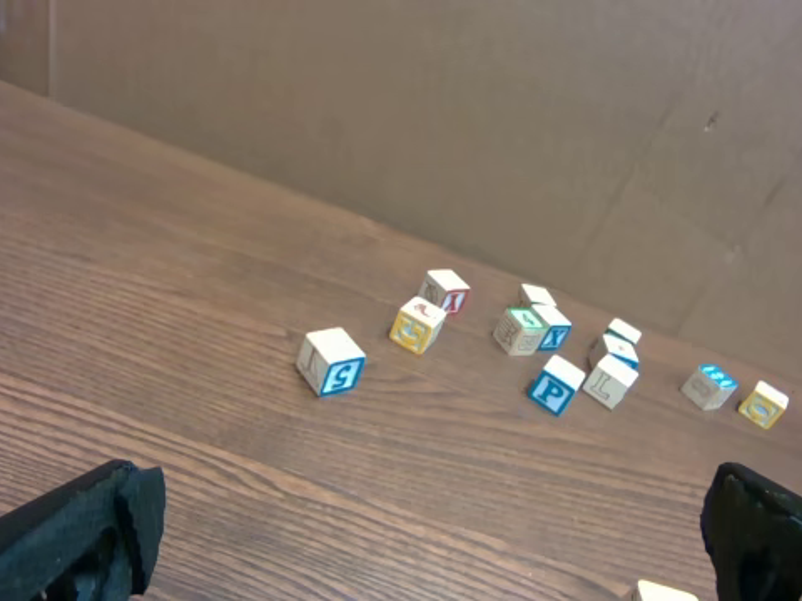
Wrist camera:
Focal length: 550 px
The distance separating the pale wooden cube located at column 331, row 359 from the fingertips is twenty-five centimetres.
